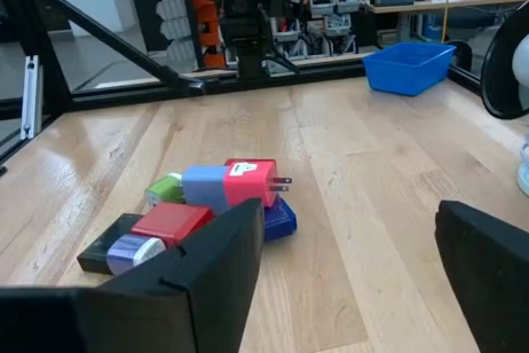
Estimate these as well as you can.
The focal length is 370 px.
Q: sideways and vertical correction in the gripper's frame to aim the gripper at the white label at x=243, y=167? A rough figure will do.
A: Shift 7 cm left and 8 cm down.
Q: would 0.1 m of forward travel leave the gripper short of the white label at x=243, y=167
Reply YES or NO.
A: YES
